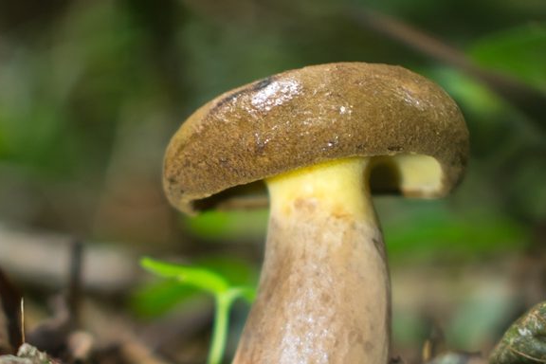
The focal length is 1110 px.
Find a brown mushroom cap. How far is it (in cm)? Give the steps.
Position in the image: (319, 134)
Edge pixels: (169, 148), (462, 119)
Size in the image = √((462 - 169)² + (148 - 119)²) = 294 px
Real size ≈ 6.0 cm
Depth = focal length × real size / size in the image = 1110 × 6.0 / 294 = 22.7 cm
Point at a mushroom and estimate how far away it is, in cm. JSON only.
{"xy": [317, 219], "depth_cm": 25.3}
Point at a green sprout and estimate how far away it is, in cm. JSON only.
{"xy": [219, 326], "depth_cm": 27.6}
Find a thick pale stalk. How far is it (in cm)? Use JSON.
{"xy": [315, 300], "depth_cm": 24.6}
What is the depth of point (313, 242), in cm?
25.1
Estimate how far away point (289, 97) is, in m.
0.22
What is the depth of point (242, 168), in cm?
23.1
